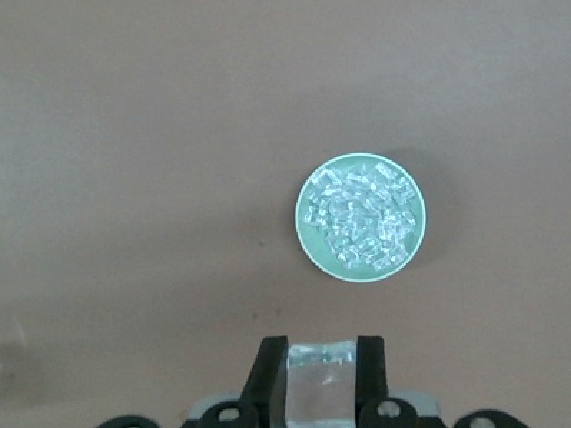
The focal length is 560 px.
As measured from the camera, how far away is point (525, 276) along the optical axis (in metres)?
0.597

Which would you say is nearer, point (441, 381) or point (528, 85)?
point (528, 85)

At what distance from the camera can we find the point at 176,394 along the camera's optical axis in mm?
689

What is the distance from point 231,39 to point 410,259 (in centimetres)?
31.6

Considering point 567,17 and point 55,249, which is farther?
point 55,249

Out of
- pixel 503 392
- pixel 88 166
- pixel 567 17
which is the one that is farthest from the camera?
pixel 88 166

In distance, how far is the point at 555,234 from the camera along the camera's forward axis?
1.915 ft

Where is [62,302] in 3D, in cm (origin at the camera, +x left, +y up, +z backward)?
(25.8, -10.2, -69.6)

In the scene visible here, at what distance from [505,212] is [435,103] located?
14.3 cm

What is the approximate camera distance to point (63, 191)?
67.4 cm

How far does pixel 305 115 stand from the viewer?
2.007ft

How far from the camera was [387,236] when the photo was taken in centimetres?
57.8

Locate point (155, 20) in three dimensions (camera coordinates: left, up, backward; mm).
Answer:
(145, 216, -625)

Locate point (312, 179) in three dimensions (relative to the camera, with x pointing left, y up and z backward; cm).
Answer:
(-2.9, 3.6, -57.0)

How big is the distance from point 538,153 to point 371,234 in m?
0.204

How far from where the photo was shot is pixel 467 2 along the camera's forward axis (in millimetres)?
562

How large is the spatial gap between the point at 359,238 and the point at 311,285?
91 millimetres

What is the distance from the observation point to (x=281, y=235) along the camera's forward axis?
2.092 feet

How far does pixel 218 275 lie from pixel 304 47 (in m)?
0.276

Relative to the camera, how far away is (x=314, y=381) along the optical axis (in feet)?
0.534

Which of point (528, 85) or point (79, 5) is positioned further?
point (79, 5)

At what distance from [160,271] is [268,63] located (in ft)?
0.879

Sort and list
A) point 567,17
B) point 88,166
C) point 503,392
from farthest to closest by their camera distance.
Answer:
point 88,166 > point 503,392 > point 567,17
